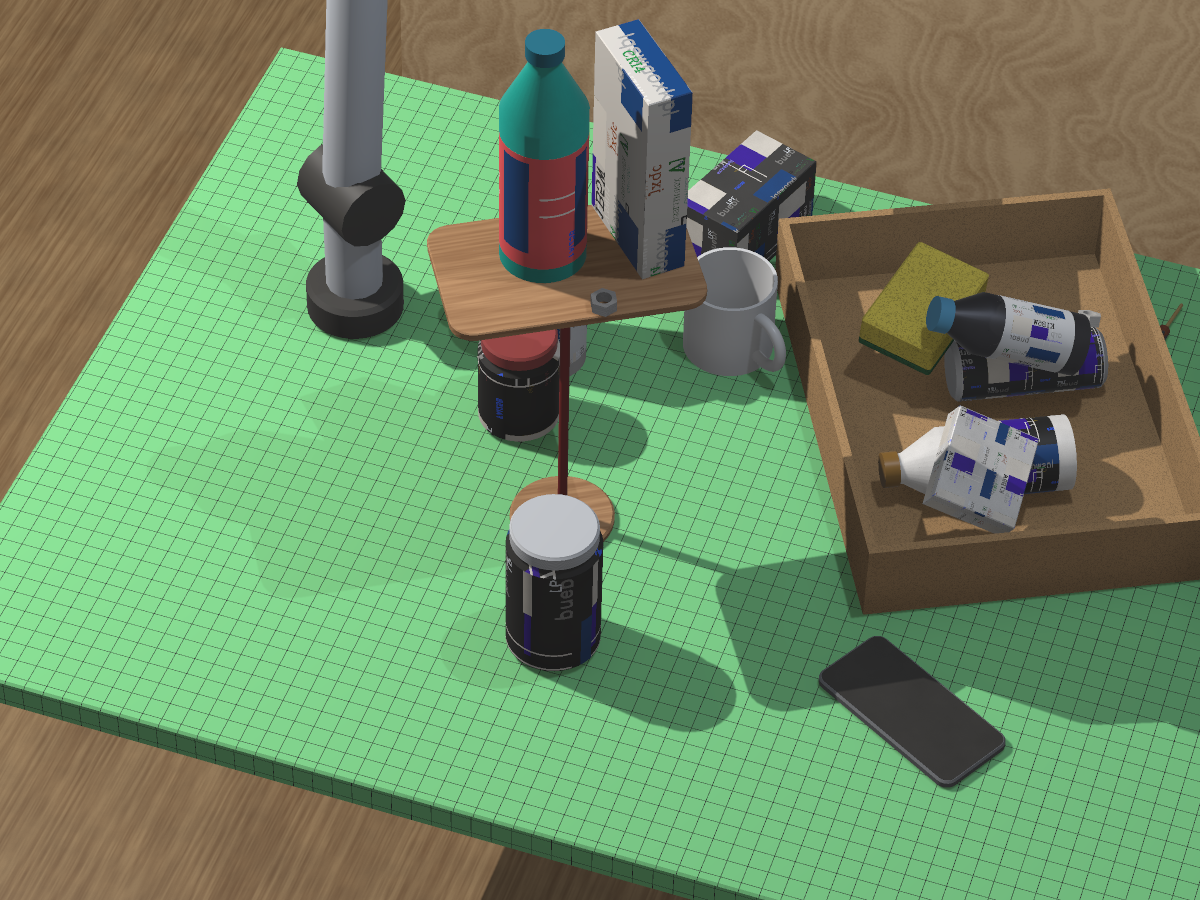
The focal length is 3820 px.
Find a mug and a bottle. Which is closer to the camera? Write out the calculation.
Mug: at (735, 315), depth ≈ 328.2 cm
Bottle: at (543, 166), depth ≈ 289.5 cm
Depths: 289.5 < 328.2
Answer: bottle
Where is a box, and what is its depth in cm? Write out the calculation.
Pixel: (750, 197)
Opposite edges: (718, 165), (777, 232)
Size in pixels = √((777 - 718)² + (232 - 165)²) = 89 px
Real size ≈ 8.0 cm
Depth = focal length × real size / size in pixels = 3820 × 8.0 / 89 = 343.4 cm
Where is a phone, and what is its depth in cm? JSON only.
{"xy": [912, 711], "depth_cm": 306.7}
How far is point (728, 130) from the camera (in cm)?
397.3
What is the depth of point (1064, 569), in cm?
314.6
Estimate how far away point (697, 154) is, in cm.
353.3
